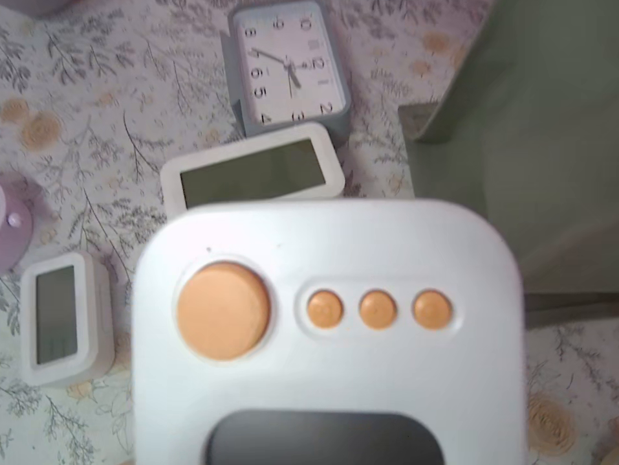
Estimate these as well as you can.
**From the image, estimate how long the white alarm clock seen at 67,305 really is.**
~91mm.

